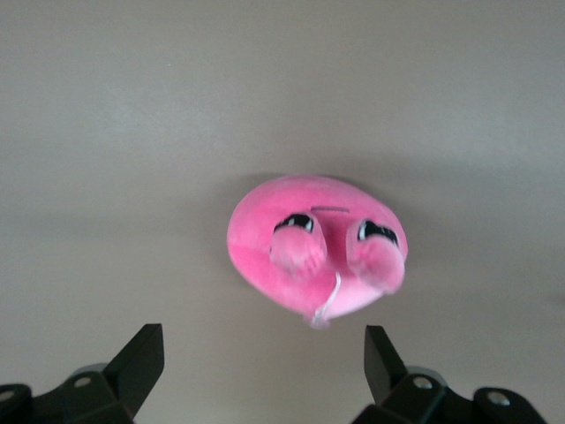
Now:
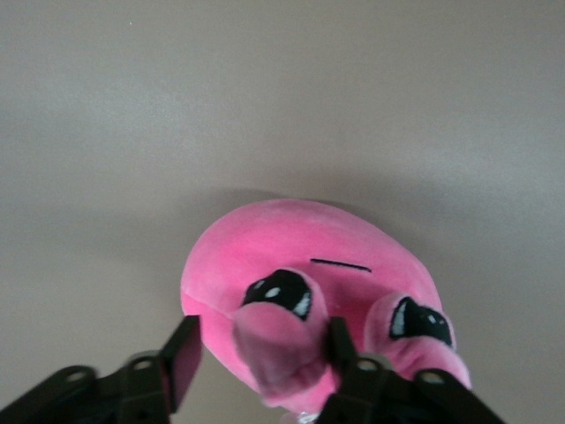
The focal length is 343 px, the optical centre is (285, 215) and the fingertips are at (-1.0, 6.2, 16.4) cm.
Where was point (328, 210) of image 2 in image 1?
[321, 179]
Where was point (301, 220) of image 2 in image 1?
[303, 185]
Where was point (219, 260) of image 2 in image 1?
[253, 216]
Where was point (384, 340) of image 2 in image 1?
[355, 244]
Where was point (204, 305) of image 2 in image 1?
[246, 248]
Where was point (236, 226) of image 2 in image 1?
[261, 195]
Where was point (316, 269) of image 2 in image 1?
[315, 213]
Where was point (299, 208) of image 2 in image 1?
[301, 178]
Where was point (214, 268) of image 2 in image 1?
[250, 222]
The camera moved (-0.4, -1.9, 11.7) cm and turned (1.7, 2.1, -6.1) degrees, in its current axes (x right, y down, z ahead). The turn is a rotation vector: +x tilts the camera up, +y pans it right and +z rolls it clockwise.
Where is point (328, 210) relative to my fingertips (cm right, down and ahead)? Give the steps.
In image 1: (321, 179)
Lens distortion: small
Without the rotation = (321, 179) rotated by (-1.7, -2.1, 6.1) degrees = (311, 193)
Parallax in x = 311 − 328 = -17 px
Pixels from centre = 311 − 285 = 26 px
Depth = (focal length × move right − pixels from centre × move ahead) ÷ parallax = (343 × (-0.4) − 26 × 11.7) ÷ (-17) = (-137.2 − 304.2) ÷ (-17) = -441.4 ÷ (-17) = 26.0 cm
Right of the camera = (x − centre x) × depth ÷ focal length = (328 − 285) × 26.0 ÷ 343 = 3.3 cm
Down from the camera = (y − centre y) × depth ÷ focal length = (210 − 215) × 26.0 ÷ 343 = -0.4 cm
From the fingertips = (right, down, depth) − fingertips = (3.3, -0.4, 26.0) − (-1.0, 6.2, 16.4) = (4.3, -6.6, 9.6) cm
Between the fingers? no
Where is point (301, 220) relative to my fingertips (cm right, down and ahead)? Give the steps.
In image 1: (303, 185)
Lens distortion: small, but the shift is too small to rely on once the turn is undone
Depth ≈ 21.2 cm
Right of the camera = (x − centre x) × depth ÷ focal length = (301 − 285) × 21.2 ÷ 343 = 1.0 cm
Down from the camera = (y − centre y) × depth ÷ focal length = (220 − 215) × 21.2 ÷ 343 = 0.3 cm
From the fingertips = (right, down, depth) − fingertips = (1.0, 0.3, 21.2) − (-1.0, 6.2, 16.4) = (2.0, -5.9, 4.8) cm
Between the fingers? no
